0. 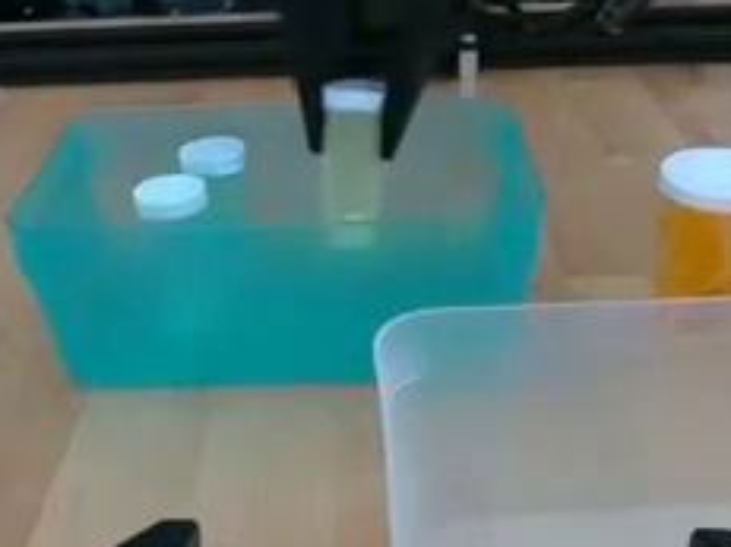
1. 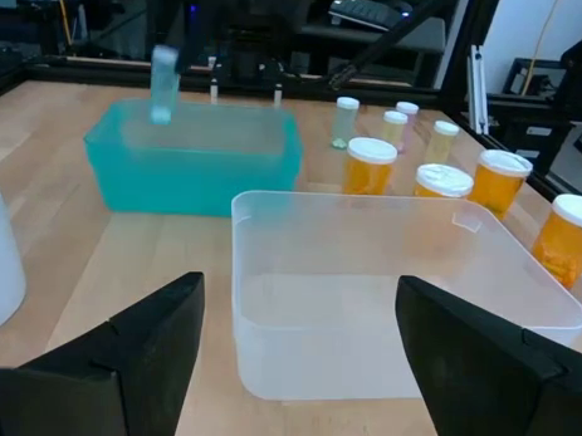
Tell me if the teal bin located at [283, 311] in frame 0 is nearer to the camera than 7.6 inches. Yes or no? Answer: No
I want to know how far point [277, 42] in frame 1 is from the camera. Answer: 27 inches
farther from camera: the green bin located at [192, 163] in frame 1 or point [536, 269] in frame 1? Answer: The green bin located at [192, 163] in frame 1
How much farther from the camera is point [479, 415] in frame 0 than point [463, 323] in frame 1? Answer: 9 inches
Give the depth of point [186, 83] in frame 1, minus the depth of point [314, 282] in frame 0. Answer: 14 inches
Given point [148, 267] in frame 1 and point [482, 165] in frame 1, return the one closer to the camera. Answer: Point [148, 267] in frame 1
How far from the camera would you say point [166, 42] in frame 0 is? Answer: 31 inches
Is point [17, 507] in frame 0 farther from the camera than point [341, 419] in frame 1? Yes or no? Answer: Yes
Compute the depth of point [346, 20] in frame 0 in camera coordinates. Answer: 15 inches
